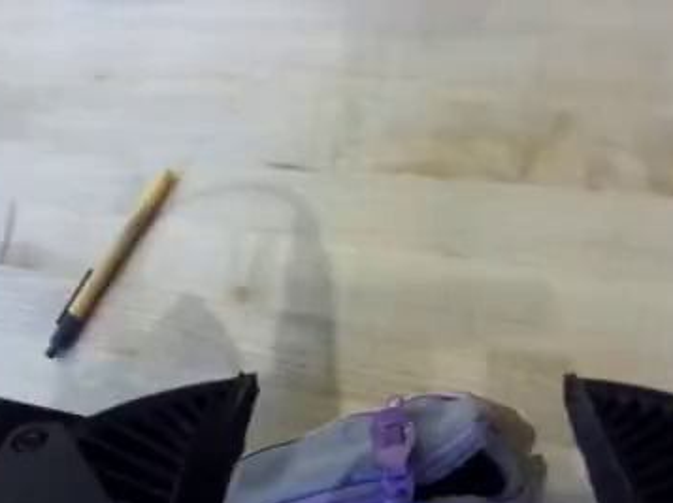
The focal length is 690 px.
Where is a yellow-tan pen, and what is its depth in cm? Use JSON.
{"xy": [115, 262], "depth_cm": 45.5}
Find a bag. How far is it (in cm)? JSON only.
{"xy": [357, 500], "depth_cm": 28.6}
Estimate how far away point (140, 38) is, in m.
0.488
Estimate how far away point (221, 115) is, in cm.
45.4
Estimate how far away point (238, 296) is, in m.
0.425
